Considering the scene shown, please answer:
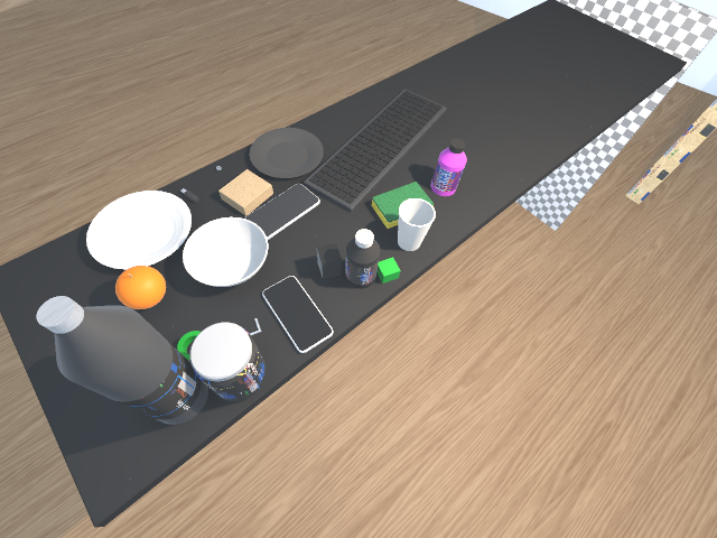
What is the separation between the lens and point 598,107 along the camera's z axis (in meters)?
1.050

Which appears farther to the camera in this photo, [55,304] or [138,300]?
[138,300]

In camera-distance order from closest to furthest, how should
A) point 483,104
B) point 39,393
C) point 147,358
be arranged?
point 147,358 < point 39,393 < point 483,104

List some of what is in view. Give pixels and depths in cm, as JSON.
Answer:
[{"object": "sponge", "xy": [393, 200], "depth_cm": 79.9}, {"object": "box", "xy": [245, 192], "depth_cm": 78.9}, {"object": "bowl", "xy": [225, 251], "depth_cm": 73.9}, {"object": "bottle", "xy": [362, 259], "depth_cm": 63.6}]

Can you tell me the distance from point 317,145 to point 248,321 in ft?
1.497

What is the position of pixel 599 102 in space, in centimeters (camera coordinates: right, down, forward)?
(67.7, -46.6, 106.1)

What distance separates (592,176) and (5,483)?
247.0 cm

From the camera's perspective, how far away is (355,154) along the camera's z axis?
0.881 meters

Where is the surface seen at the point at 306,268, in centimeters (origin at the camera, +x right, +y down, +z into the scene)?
(-10.1, -0.1, 73.2)

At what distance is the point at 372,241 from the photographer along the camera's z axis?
0.622 m

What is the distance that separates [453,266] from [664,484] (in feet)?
3.618

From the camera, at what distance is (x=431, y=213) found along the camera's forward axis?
2.327ft

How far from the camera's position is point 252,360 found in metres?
0.529

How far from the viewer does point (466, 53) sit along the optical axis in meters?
1.161

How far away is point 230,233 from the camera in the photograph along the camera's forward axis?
29.32 inches

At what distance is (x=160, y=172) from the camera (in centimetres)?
201.0

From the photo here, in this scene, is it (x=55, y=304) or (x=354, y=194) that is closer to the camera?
(x=55, y=304)

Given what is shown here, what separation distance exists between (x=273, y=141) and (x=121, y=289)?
47.8cm
